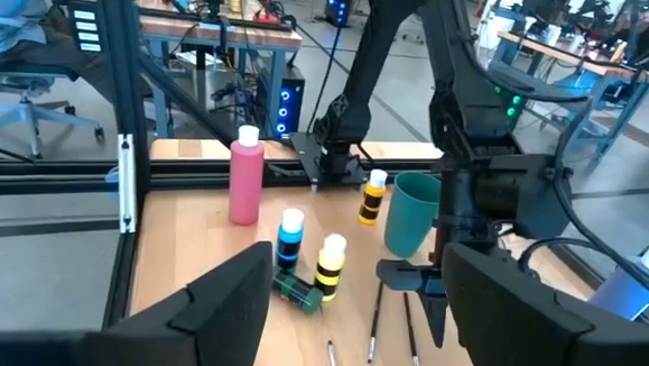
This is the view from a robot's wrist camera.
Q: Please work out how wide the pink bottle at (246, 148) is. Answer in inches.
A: ~1.9 inches
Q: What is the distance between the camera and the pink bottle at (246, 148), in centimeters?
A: ~53.2 centimeters
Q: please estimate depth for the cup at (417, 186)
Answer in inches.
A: ~23.4 inches
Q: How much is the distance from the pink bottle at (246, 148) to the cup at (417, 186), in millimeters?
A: ~278 millimeters
